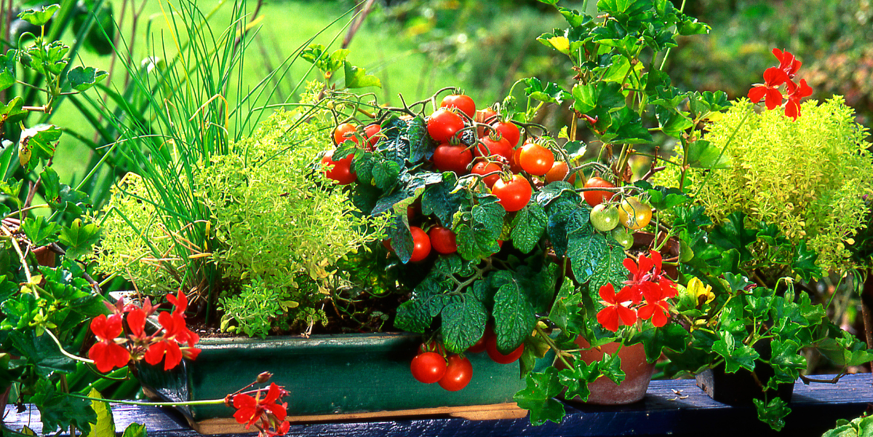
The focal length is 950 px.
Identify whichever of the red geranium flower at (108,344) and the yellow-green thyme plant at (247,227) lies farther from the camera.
The yellow-green thyme plant
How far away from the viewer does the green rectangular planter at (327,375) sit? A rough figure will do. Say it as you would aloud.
Thirty-five inches
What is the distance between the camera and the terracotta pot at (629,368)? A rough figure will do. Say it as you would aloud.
Thirty-eight inches
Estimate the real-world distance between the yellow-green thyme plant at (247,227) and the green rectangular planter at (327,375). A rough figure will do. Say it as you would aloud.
Six inches
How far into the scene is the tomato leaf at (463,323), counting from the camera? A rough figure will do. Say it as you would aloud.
Thirty-four inches
